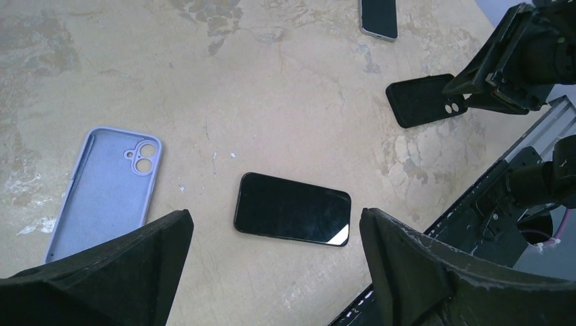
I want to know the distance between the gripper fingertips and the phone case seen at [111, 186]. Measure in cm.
roughly 23.7cm

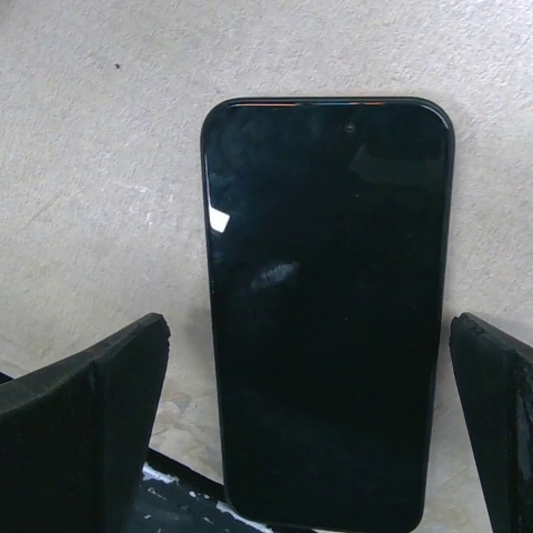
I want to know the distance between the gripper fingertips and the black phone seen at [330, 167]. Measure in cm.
roughly 4.8cm

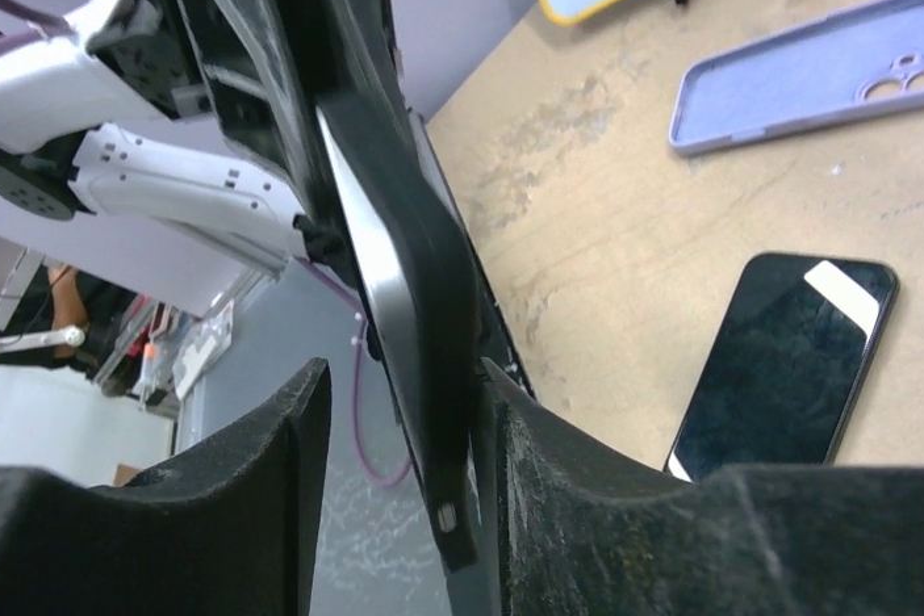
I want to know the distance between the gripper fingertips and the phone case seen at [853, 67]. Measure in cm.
roughly 35.2cm

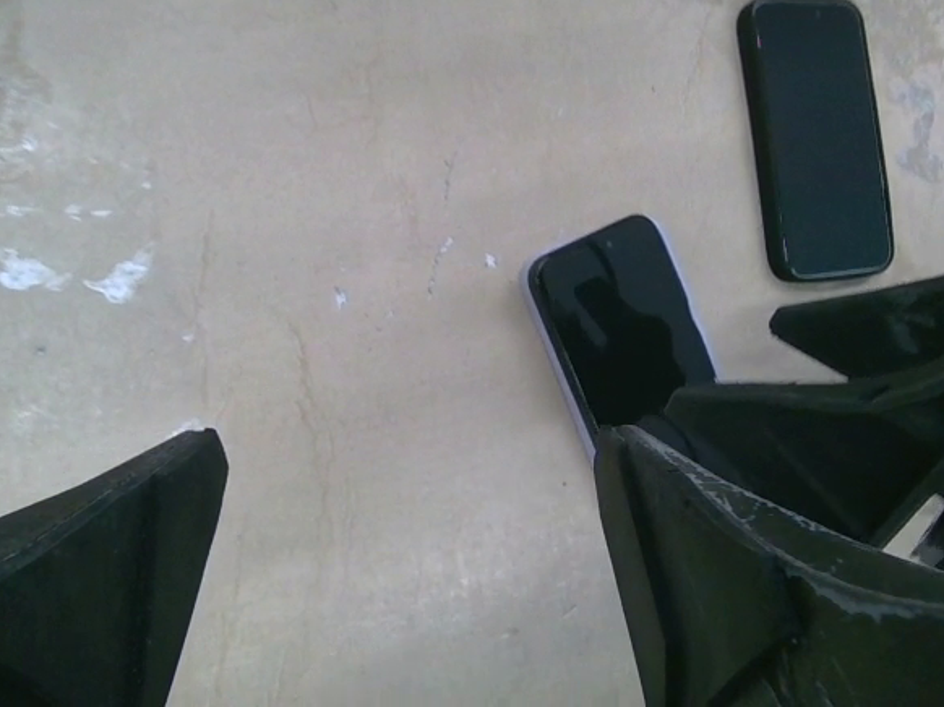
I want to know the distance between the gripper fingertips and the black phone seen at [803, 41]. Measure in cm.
roughly 33.8cm

